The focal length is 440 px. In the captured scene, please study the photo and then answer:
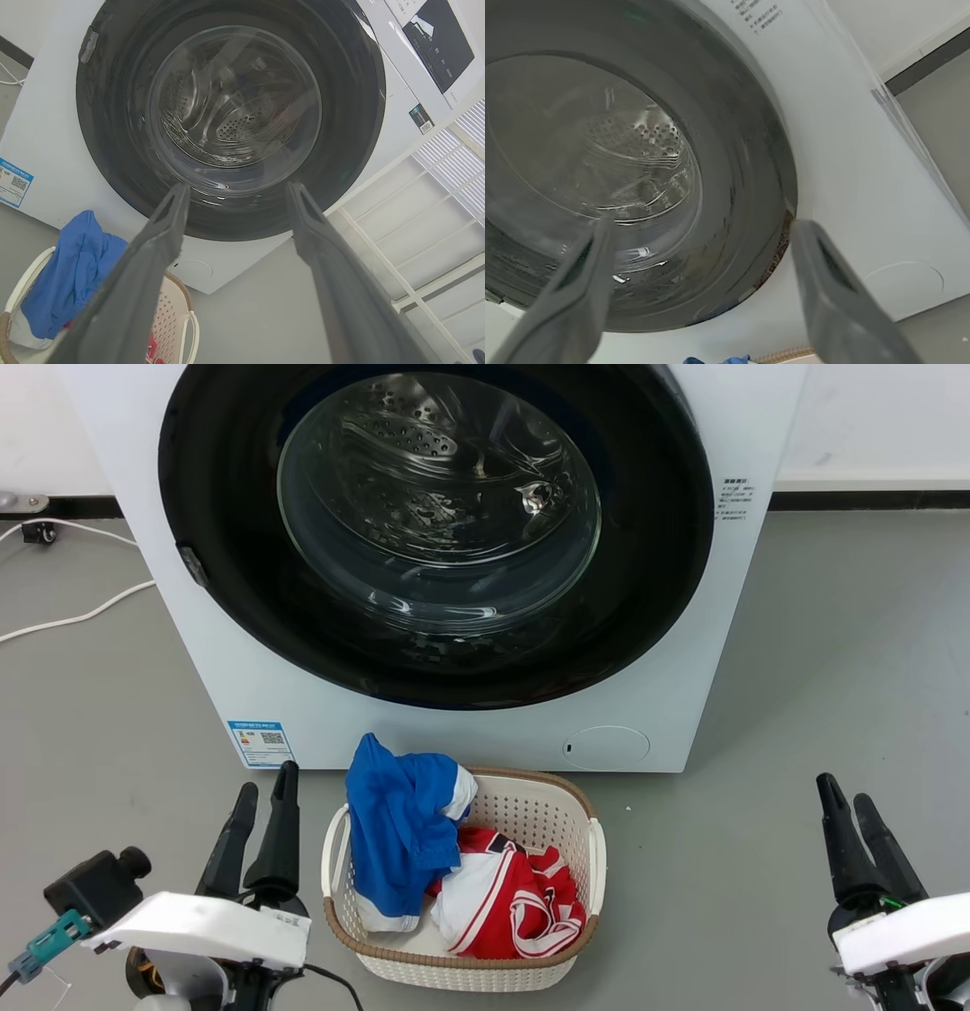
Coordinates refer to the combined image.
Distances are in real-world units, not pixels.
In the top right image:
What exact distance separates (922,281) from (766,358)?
0.225 meters

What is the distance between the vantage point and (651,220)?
1.912ft

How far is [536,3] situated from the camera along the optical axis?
35.4 cm

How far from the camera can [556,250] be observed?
585mm

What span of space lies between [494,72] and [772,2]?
282 mm

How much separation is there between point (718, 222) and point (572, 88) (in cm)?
21.2

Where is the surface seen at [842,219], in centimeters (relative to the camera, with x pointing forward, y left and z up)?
(52.2, -13.2, -4.3)

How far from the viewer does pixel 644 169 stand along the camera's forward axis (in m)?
0.543

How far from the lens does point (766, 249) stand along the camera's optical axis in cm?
48.6

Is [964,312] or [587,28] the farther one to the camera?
[964,312]

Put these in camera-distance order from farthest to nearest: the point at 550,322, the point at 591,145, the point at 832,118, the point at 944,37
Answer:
1. the point at 944,37
2. the point at 591,145
3. the point at 832,118
4. the point at 550,322

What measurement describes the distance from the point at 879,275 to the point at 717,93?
1.105 ft

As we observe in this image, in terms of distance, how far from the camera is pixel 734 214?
475 mm

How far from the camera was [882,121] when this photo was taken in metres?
0.449

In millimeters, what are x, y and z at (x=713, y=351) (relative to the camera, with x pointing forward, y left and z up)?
(689, 24, -268)

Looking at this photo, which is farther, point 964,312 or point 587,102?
point 964,312

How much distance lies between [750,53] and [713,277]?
10.20 inches

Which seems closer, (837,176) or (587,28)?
(587,28)

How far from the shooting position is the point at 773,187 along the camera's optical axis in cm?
43.7

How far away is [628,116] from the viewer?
494 mm

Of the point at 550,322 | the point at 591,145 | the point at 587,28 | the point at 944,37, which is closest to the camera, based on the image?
the point at 550,322

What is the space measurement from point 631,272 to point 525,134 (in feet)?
0.720

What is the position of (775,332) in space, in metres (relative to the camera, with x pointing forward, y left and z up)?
(0.656, -0.070, -0.225)
